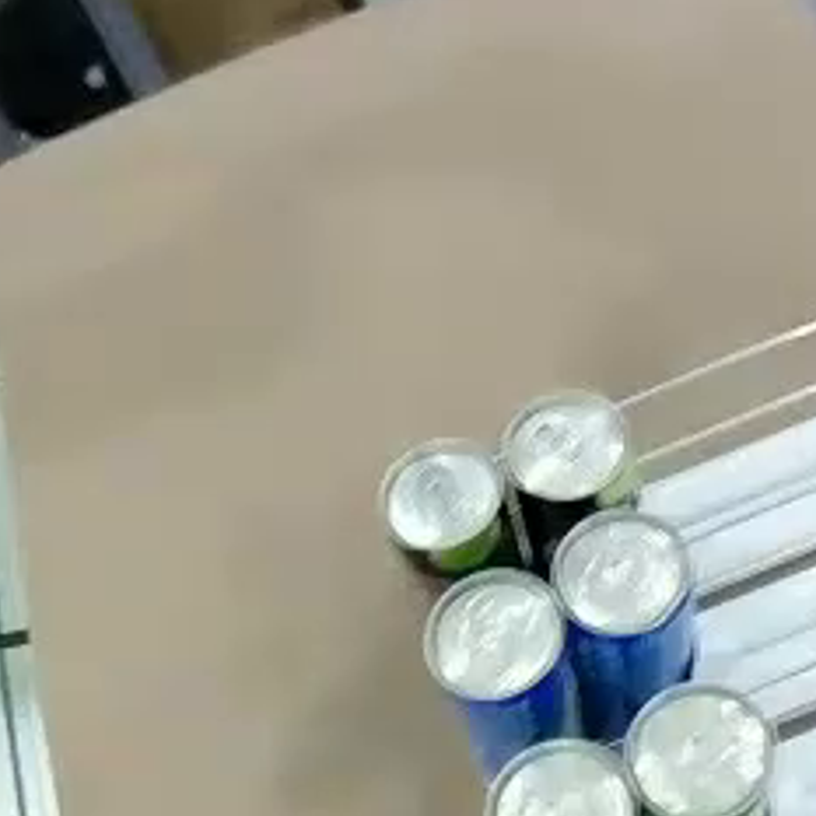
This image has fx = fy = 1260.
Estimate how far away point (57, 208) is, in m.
0.856
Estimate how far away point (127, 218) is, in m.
0.829
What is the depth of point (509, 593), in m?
0.469
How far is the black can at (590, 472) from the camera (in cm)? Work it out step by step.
Physical span ≈ 5.0 cm
Opposite edges: (514, 492), (633, 462)
Span in pixels = √((633 - 514)² + (492 - 462)²) = 123 px
Depth = focal length · physical span / span in pixels = 1260 · 5.0 / 123 = 51.2 cm
